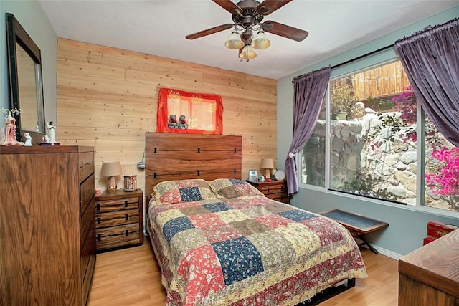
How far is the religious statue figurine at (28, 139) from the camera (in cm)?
145.4
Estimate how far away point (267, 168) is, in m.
4.090
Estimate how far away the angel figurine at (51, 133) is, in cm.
174.9
